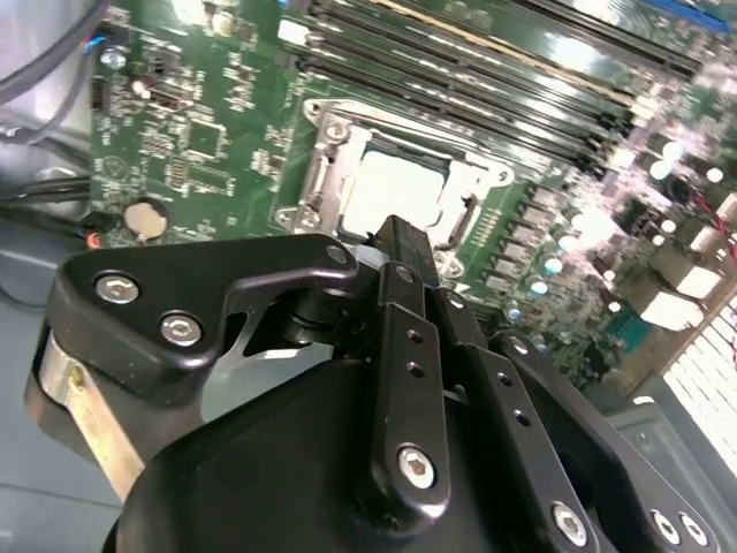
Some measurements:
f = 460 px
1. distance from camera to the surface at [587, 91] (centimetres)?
Estimated at 19.7 cm.
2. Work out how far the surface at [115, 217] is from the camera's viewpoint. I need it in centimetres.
Around 23.4 cm.
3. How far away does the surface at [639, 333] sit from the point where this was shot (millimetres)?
Looks like 254 mm.
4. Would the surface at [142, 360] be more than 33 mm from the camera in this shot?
Yes.
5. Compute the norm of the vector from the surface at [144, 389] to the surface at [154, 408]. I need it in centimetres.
Estimated: 0.3 cm.
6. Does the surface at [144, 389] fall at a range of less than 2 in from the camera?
No.
